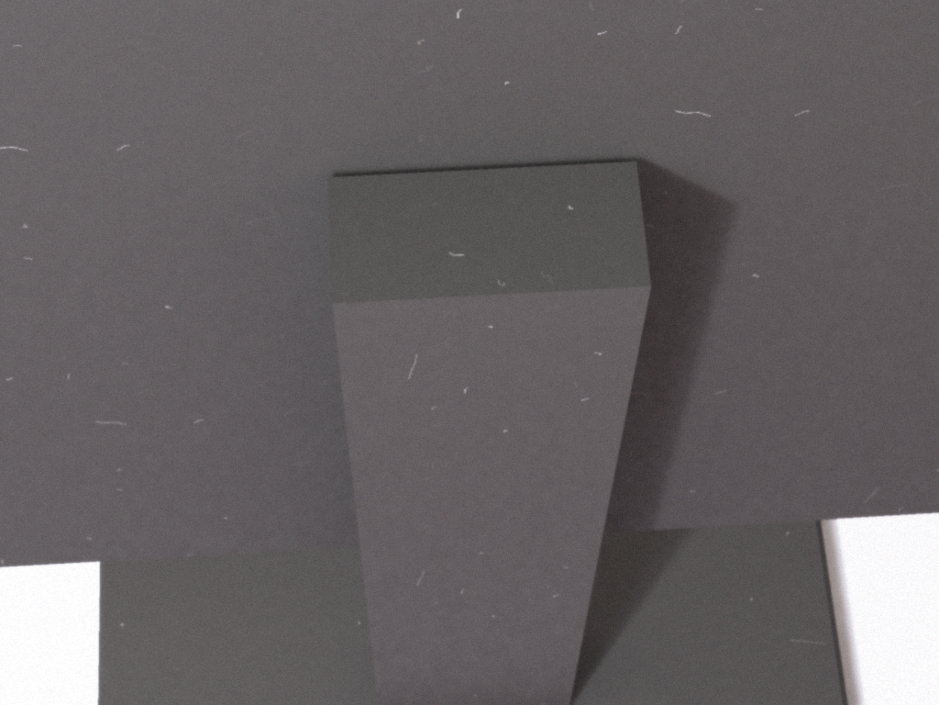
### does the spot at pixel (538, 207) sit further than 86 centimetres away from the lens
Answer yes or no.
no

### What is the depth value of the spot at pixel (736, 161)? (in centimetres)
36.8 centimetres

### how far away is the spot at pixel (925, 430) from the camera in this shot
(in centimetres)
48.8 centimetres

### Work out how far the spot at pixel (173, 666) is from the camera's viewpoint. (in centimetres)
60.0 centimetres

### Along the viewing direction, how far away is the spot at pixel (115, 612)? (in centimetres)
60.7 centimetres

